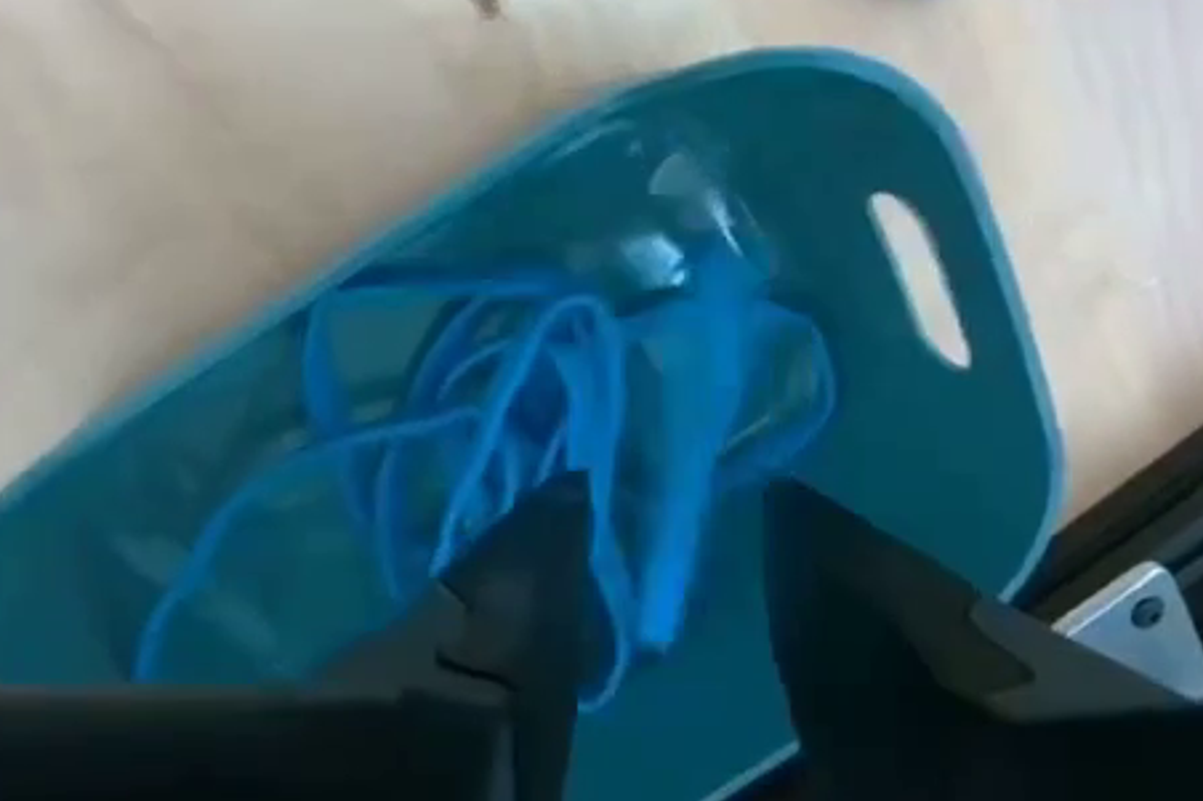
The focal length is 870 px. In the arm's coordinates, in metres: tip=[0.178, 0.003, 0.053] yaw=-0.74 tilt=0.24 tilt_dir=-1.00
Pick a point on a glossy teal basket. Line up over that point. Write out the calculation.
Glossy teal basket: pixel (22, 605)
Going straight down, the gripper lands at: (594, 344)
Gap right in the image ≈ -0.092 m
Gap up in the image ≈ -0.025 m
Image right, in the arm's axes = (cos(yaw), sin(yaw)) = (cos(-0.74), sin(-0.74)) = (0.738, -0.674)
Image up, in the arm's axes = (-sin(yaw), cos(yaw)) = (0.674, 0.738)
Move = gap right * image right + gap up * image up = -0.092 * (0.738, -0.674) + (-0.025) * (0.674, 0.738) = (-0.085, 0.044) m
New position = tip + move = (0.178, 0.003) + (-0.085, 0.044) = (0.093, 0.047) m
Distance to move = sqrt((-0.085)^2 + 0.044^2) = 0.096 m
Lined up to begin with (within 0.02 m)? 0.096 >= 0.02, so no
